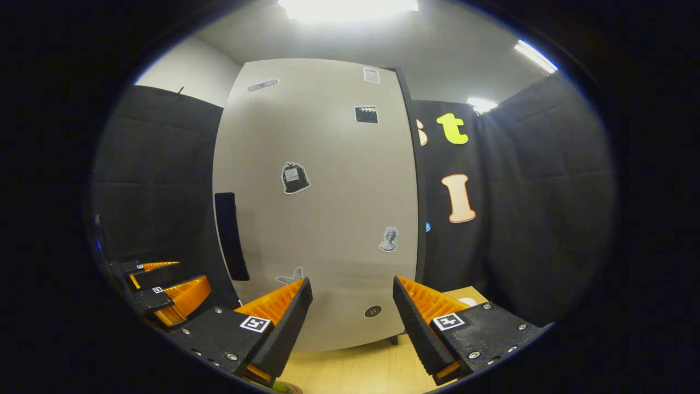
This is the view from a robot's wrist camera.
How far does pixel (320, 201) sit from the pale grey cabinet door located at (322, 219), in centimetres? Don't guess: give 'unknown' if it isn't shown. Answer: approx. 2.9 cm
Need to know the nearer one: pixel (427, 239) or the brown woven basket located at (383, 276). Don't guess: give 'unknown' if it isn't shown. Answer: unknown
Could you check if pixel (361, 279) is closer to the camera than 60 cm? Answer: yes
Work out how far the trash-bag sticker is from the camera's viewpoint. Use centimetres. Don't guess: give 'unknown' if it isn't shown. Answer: approx. 22.9 cm
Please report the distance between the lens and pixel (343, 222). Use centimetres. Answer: approx. 25.5 cm
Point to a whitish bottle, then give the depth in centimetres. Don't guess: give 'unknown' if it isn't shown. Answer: unknown
